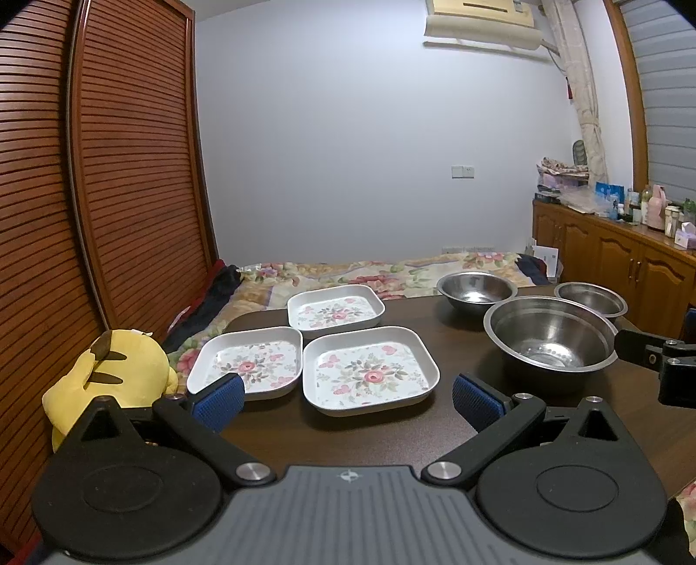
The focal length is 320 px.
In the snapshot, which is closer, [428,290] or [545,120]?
[428,290]

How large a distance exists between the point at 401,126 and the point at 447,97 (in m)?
0.390

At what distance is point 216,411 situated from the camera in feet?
0.364

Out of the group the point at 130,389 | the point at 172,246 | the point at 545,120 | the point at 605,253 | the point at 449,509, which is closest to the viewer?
the point at 449,509

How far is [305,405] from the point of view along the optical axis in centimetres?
32.3

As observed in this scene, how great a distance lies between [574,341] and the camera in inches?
13.15

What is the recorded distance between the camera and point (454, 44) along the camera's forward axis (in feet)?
5.207

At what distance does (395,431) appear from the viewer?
0.279m

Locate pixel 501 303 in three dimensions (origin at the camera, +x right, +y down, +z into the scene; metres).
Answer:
(0.185, 0.001, 0.370)

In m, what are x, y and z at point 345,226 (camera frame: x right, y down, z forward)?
(-0.044, -0.503, 2.115)

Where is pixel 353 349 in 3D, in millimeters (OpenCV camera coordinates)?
(2, 61, 413)

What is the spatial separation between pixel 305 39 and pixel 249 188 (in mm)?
1126

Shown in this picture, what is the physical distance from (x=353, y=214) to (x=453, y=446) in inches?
77.18

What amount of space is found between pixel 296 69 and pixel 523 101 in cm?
156.3

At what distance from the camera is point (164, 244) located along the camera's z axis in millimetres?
954

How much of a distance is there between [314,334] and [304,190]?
1.776 meters

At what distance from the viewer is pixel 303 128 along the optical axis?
1.854m

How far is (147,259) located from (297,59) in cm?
168.0

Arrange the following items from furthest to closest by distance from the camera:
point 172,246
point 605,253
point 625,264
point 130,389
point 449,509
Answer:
1. point 605,253
2. point 625,264
3. point 172,246
4. point 130,389
5. point 449,509

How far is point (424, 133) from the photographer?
73.34 inches

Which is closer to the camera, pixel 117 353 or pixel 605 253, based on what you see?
pixel 117 353

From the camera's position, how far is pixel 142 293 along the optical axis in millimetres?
826

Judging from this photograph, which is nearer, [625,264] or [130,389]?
[130,389]
